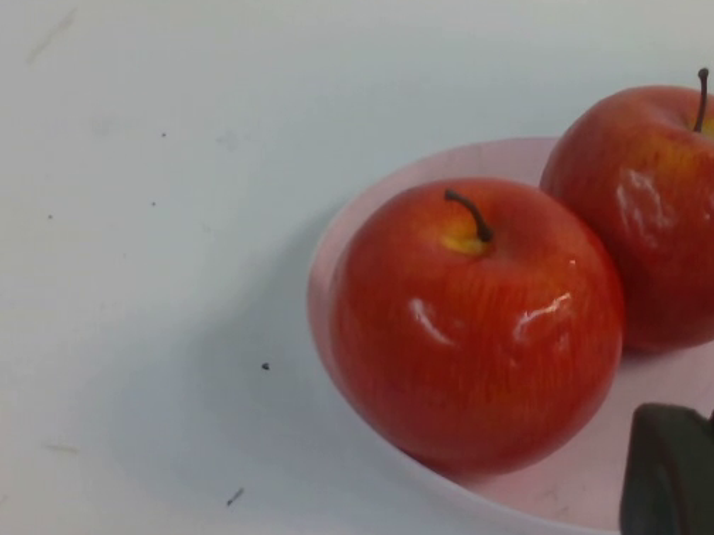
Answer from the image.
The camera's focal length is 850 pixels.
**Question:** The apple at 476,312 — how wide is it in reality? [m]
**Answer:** Around 0.075 m across.

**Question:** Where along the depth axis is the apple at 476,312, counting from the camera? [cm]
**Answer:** About 20.1 cm.

